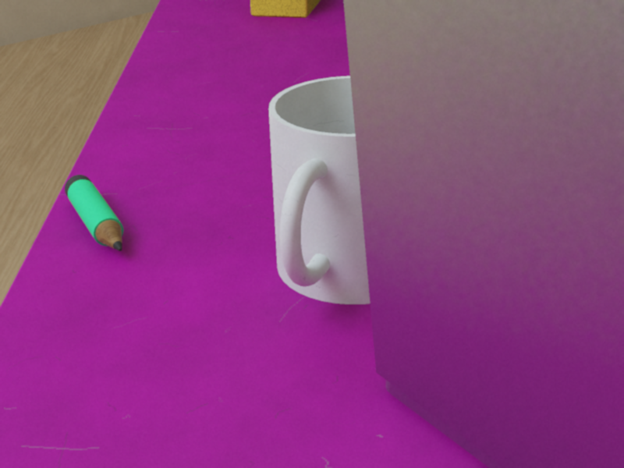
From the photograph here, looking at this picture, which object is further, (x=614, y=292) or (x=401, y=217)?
(x=401, y=217)

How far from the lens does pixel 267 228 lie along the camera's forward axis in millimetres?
594

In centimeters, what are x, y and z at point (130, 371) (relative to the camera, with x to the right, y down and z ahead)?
(-8.5, 6.4, 47.1)

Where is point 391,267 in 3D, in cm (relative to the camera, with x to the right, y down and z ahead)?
(3.2, 1.3, 40.6)

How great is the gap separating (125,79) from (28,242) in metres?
1.696

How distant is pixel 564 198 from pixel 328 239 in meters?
0.207

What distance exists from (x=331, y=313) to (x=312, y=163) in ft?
0.269

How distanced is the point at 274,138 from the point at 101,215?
0.131 m

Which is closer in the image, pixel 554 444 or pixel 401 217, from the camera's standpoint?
pixel 554 444

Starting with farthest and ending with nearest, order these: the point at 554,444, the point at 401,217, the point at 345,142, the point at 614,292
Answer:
the point at 345,142 → the point at 401,217 → the point at 554,444 → the point at 614,292

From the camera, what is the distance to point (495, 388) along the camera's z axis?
14.84 inches

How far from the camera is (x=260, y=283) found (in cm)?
53.9

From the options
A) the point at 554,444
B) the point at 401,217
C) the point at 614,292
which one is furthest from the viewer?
the point at 401,217

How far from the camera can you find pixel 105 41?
388.6 centimetres

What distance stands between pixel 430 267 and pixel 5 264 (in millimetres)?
2111

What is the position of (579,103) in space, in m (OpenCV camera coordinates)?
(0.076, -0.037, 0.288)

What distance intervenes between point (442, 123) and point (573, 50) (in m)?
0.069

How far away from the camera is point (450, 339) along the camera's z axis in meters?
0.390

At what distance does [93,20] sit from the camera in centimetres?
408.8

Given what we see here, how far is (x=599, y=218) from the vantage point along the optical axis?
29.8cm

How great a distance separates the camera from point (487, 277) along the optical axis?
355mm

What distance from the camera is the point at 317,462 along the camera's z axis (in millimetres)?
411

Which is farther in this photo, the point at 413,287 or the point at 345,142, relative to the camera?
the point at 345,142
